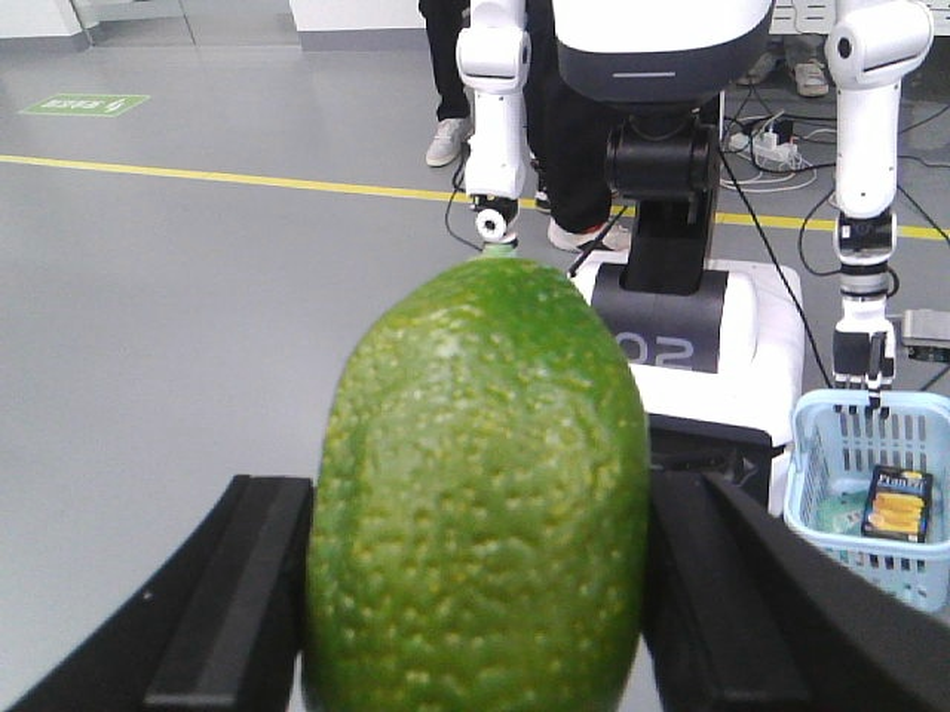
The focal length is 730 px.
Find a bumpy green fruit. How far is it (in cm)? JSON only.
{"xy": [477, 555], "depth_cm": 9.8}
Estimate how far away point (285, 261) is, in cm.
234.9
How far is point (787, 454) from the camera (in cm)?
115.5
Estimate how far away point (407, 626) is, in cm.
9.7
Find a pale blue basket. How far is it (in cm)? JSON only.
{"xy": [842, 438], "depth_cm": 121.9}
